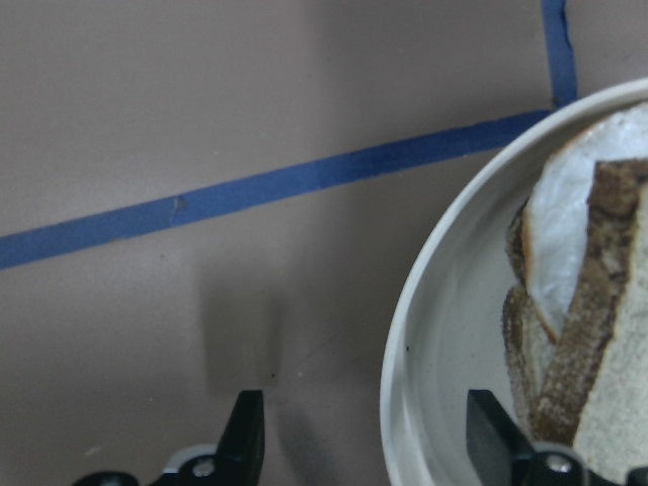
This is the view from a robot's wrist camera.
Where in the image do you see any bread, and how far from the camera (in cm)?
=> <608, 335>, 13 centimeters
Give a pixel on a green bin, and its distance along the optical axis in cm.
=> I can't tell, because I don't see any green bin.
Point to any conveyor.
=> I can't tell, because I don't see any conveyor.
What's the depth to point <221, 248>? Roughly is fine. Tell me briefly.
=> About 16 centimeters.
